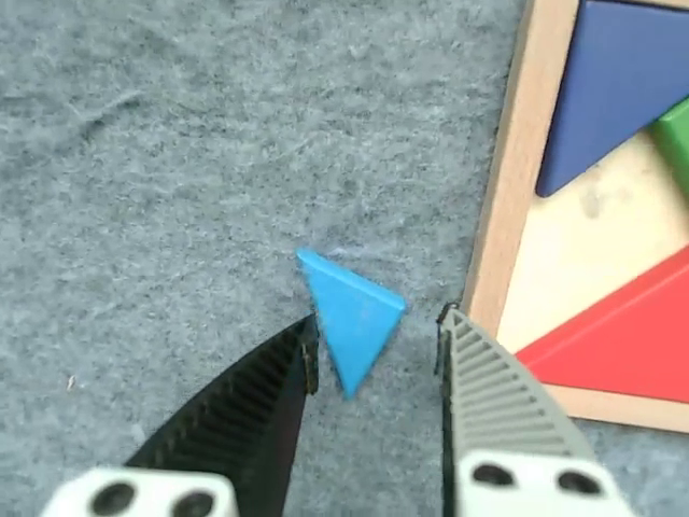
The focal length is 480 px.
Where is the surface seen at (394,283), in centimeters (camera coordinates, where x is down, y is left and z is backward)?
(0.7, -1.5, -14.2)

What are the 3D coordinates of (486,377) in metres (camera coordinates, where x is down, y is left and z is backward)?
(0.024, -0.029, -0.100)

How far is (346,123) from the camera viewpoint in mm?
132

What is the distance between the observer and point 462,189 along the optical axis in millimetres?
135

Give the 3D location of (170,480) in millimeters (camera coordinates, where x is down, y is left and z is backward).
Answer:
(33, 26, -73)

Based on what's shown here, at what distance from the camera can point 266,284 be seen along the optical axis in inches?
5.63

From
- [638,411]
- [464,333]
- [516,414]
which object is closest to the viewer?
[516,414]

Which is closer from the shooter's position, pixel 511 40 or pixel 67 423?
pixel 511 40

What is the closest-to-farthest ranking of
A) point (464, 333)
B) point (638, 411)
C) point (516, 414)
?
point (516, 414) → point (464, 333) → point (638, 411)

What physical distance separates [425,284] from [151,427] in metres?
0.098

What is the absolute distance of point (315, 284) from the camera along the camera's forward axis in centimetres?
13.6

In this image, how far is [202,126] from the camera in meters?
0.133

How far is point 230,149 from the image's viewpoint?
13.4 centimetres

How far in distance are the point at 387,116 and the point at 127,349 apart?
0.103 meters

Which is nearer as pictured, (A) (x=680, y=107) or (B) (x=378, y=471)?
(A) (x=680, y=107)

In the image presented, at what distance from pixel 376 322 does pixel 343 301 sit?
1.1cm

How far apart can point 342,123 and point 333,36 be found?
0.022 metres

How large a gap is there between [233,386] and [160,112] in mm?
78

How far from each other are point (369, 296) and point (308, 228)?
0.085 ft

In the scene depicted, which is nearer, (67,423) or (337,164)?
(337,164)

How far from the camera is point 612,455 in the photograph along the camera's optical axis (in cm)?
15.4

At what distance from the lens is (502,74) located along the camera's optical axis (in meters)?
0.128

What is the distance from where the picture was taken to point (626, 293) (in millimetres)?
136
